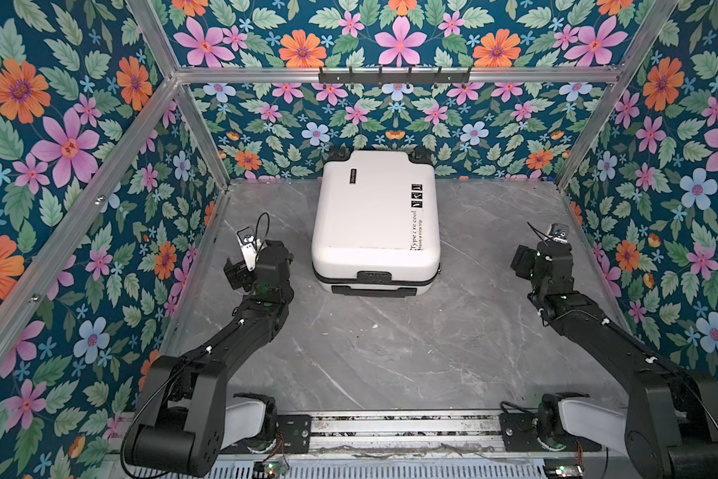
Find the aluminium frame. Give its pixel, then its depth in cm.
(42, 261), 57.4 cm
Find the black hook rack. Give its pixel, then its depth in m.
(350, 77), 0.933 m
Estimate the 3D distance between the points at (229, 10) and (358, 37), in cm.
30.5
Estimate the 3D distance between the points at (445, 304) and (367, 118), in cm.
58.7
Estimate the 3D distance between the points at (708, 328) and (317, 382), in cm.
84.5
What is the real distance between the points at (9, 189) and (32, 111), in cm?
13.6
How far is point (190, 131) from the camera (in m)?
1.06
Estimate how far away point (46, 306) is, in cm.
61.8
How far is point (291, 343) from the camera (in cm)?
88.3
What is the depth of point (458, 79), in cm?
93.9
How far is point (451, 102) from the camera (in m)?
1.04
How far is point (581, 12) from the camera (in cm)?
83.8
